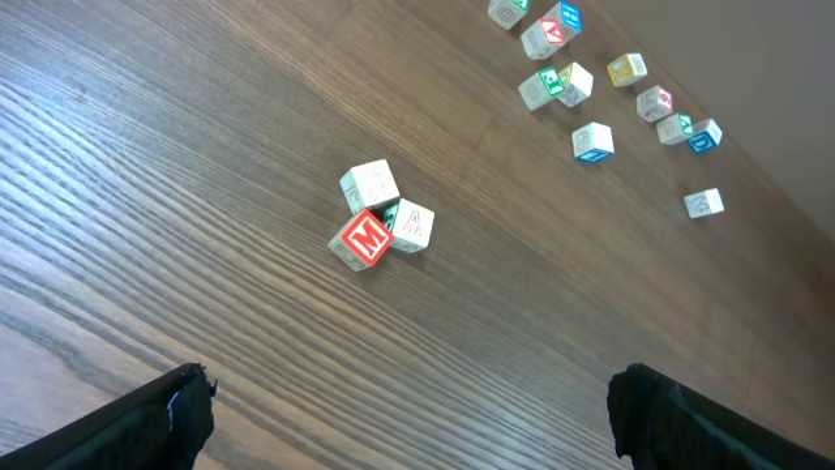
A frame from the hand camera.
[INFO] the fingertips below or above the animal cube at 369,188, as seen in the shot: below
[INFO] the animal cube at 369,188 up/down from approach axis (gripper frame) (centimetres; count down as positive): 3
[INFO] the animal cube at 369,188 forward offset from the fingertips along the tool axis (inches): 8
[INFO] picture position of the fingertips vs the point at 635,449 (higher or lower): higher
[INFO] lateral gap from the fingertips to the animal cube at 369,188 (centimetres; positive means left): 3
